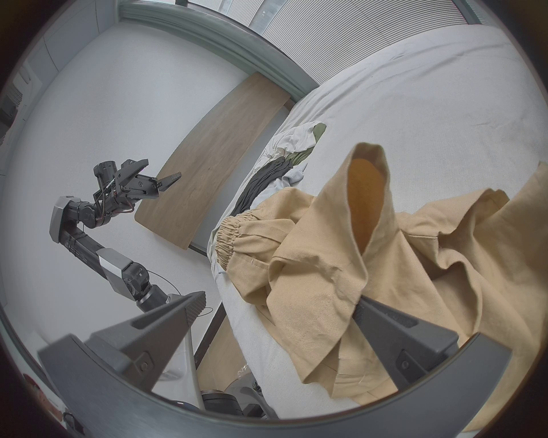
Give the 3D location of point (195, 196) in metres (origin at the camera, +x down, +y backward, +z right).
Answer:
(-0.146, -0.841, -0.478)

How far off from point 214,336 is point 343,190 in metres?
1.507

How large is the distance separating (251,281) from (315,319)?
0.092m

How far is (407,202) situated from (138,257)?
4.067ft

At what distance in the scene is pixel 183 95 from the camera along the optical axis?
78.9cm

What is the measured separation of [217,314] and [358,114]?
1.453 meters

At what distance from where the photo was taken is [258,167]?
595 mm

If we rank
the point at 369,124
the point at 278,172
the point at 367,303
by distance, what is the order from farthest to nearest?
1. the point at 278,172
2. the point at 369,124
3. the point at 367,303

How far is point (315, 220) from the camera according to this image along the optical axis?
5.30 inches

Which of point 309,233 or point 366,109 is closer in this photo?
point 309,233

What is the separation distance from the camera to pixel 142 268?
0.311 m

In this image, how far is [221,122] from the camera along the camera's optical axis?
34.61 inches

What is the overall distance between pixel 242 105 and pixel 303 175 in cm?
98.3

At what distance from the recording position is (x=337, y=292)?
85 mm

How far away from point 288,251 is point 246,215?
0.096 meters

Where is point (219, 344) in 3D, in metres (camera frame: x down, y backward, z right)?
(1.020, -0.947, -0.445)

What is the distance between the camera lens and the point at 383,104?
0.759ft

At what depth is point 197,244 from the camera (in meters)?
0.891

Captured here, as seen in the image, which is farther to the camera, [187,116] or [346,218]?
[187,116]

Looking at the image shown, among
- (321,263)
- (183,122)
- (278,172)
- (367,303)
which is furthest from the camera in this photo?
(183,122)

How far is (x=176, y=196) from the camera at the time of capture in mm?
793

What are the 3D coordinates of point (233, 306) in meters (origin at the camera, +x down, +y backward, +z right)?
(0.210, -0.320, -0.097)

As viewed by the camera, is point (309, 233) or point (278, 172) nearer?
point (309, 233)
